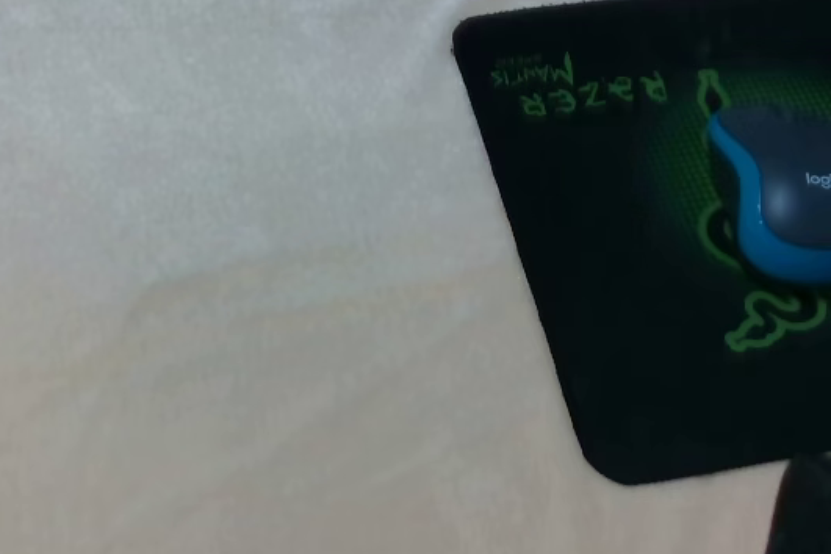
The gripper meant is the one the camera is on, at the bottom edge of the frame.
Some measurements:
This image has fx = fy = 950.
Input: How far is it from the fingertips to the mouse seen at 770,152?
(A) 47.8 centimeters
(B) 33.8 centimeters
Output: (B) 33.8 centimeters
